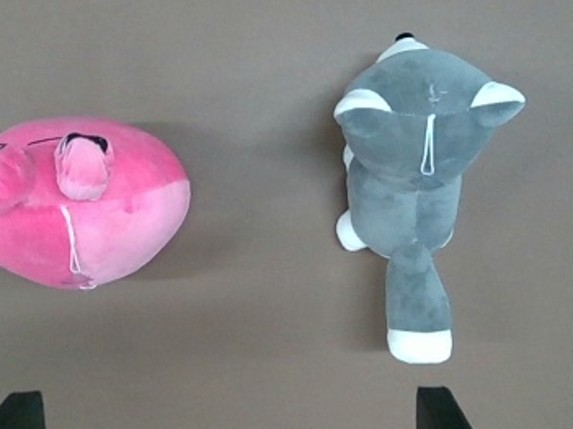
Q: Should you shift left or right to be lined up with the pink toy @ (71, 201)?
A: Left
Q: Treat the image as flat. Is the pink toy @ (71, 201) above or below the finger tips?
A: Above
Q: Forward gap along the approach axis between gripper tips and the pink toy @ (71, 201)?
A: 30.6 cm
